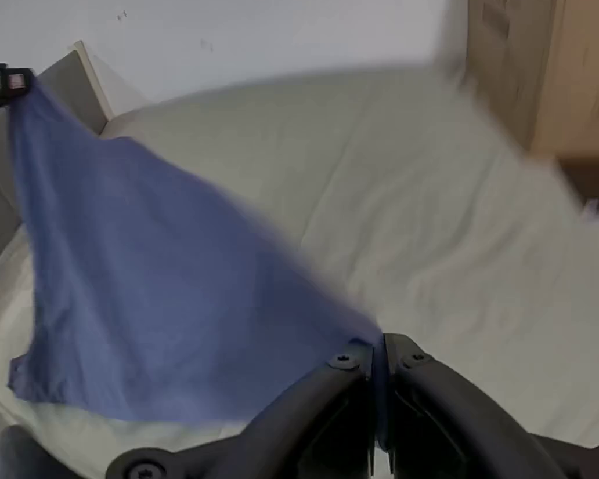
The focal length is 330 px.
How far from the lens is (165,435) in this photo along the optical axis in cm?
38.8

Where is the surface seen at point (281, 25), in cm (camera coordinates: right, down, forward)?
(-9.7, -69.5, 94.9)

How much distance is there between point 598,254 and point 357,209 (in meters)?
0.428

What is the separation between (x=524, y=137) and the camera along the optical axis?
1.746ft

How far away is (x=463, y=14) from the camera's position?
0.787 metres

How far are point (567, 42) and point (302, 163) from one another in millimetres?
575

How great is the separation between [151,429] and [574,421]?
0.547m

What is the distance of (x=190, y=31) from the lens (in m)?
1.011

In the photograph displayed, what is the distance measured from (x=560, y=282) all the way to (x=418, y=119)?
0.511 m

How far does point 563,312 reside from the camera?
0.352 meters

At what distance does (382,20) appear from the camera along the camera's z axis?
0.870 meters

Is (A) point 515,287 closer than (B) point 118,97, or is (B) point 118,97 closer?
(A) point 515,287

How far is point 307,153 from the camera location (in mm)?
720

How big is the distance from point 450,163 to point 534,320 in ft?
1.173

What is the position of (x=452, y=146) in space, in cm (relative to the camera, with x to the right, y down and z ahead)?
(32.0, -19.7, 62.5)

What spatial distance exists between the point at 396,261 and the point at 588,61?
49.4cm

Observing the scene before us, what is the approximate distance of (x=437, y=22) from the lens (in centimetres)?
83.1

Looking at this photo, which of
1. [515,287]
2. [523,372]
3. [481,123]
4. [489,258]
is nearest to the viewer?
[523,372]

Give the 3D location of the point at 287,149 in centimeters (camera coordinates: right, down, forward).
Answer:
(-3.2, -20.5, 74.9)

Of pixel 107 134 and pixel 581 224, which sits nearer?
pixel 581 224

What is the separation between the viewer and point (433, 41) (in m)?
0.880

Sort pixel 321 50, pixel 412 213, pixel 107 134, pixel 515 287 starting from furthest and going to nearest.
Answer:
1. pixel 107 134
2. pixel 321 50
3. pixel 412 213
4. pixel 515 287

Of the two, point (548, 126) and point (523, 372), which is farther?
point (548, 126)
